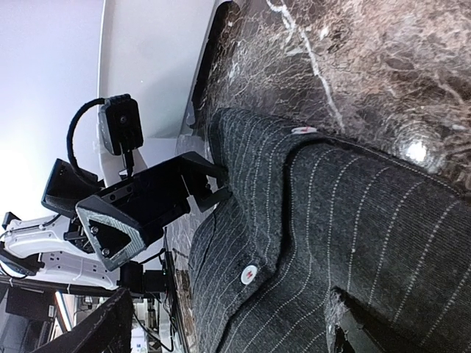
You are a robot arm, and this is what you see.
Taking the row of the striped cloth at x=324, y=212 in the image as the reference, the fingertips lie below it.
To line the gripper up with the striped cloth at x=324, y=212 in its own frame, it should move 36 millimetres right and 36 millimetres up.
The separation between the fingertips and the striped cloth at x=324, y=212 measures 53 millimetres.
